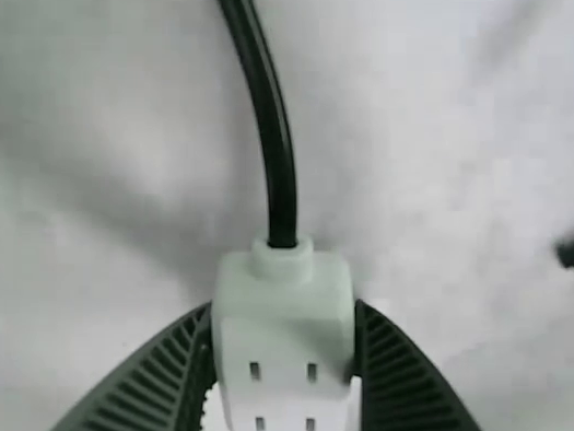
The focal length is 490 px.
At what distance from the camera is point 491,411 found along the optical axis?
170 mm

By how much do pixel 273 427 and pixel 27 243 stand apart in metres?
0.082

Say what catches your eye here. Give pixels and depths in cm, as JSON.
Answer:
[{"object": "white outlet socket", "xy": [284, 376], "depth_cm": 11.0}]

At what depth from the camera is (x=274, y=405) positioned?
0.381 ft

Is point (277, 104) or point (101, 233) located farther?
point (101, 233)

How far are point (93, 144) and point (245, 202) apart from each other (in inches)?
1.45

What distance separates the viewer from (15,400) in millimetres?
191

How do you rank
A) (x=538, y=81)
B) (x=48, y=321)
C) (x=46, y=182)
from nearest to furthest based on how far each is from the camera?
(x=538, y=81) → (x=46, y=182) → (x=48, y=321)

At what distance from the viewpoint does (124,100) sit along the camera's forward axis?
0.103 metres

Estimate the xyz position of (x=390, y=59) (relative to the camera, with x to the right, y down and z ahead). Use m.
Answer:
(0.019, -0.029, 0.093)

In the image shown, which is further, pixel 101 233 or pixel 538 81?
pixel 101 233

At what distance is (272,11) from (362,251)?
63 millimetres

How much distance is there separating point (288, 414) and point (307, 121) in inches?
2.71

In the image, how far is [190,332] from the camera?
4.51 inches

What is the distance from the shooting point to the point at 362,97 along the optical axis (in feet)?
0.322

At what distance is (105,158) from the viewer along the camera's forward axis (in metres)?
0.113

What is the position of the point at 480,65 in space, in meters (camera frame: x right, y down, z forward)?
(0.035, -0.027, 0.092)

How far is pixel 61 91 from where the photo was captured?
0.336 ft
